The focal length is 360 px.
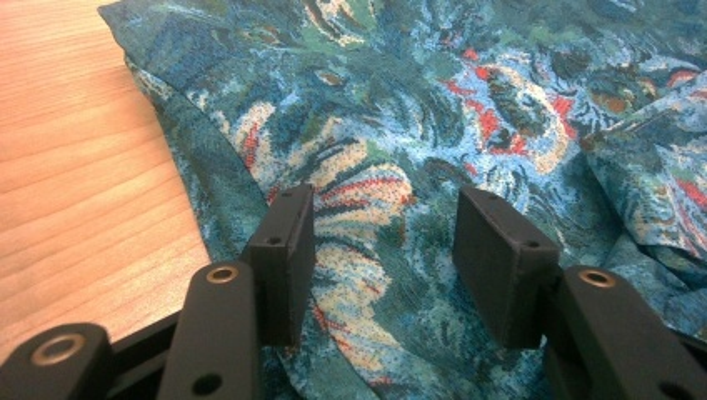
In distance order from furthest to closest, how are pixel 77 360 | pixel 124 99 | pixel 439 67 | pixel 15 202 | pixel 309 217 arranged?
pixel 439 67 > pixel 124 99 > pixel 15 202 > pixel 309 217 > pixel 77 360

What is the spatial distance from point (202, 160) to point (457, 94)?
0.104 metres

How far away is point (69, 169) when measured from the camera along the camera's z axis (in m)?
0.117

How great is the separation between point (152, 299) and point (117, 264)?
0.016m

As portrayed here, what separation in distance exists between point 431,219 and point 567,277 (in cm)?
3.8

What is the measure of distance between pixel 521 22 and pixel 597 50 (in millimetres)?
39

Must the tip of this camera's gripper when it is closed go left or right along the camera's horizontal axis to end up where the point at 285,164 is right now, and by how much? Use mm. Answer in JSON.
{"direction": "left", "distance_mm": 30}

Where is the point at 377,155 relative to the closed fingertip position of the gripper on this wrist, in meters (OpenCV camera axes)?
(-0.002, -0.022, 0.002)

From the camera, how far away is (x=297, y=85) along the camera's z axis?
0.126m

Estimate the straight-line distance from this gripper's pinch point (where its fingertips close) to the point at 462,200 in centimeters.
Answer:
3.0

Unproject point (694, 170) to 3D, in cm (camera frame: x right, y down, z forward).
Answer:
(12.7, -1.1, 13.4)

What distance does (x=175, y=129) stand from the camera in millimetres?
120

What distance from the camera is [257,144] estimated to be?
0.376 ft

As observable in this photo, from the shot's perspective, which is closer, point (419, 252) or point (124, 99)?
point (419, 252)

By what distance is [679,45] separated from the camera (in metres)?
0.189

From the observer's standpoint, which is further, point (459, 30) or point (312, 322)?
point (459, 30)

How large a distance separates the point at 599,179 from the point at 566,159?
0.046 feet

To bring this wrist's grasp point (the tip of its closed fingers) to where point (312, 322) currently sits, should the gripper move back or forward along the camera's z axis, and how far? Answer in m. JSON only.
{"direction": "back", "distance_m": 0.027}

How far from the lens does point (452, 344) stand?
9.8 centimetres

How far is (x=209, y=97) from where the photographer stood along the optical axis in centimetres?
11.9

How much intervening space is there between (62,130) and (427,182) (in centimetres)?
12.6

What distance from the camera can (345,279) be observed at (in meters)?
0.095

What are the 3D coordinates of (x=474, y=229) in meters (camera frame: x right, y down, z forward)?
(0.028, 0.007, 0.085)

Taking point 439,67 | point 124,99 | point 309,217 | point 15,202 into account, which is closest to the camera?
point 309,217

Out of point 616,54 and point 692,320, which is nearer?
point 692,320

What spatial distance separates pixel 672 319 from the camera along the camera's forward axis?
0.298ft

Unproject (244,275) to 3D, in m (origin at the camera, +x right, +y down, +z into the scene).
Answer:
(-0.020, 0.014, 0.067)
